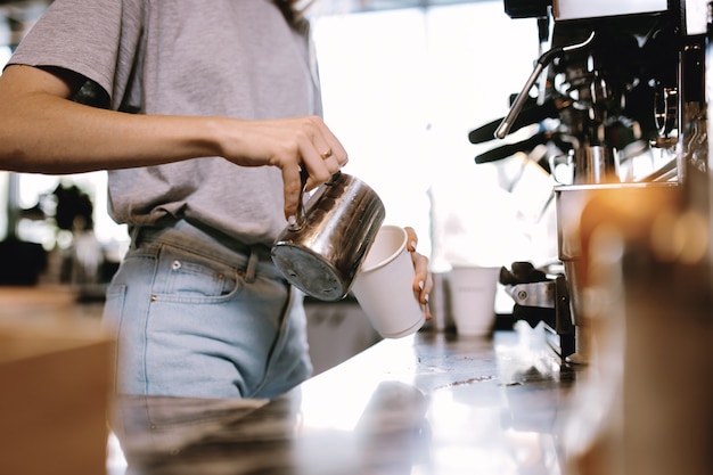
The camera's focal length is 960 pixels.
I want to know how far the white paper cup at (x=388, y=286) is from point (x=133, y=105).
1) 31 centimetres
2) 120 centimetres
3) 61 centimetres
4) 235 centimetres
1
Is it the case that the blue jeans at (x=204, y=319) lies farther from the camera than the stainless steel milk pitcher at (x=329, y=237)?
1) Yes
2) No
1
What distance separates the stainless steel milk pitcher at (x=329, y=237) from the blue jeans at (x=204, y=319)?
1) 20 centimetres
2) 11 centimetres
1
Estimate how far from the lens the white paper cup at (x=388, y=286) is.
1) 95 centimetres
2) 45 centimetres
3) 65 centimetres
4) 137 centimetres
1
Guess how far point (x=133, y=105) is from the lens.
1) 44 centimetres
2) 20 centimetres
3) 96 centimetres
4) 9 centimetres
3
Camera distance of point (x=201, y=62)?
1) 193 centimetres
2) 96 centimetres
2
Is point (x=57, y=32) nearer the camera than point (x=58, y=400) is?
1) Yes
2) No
2
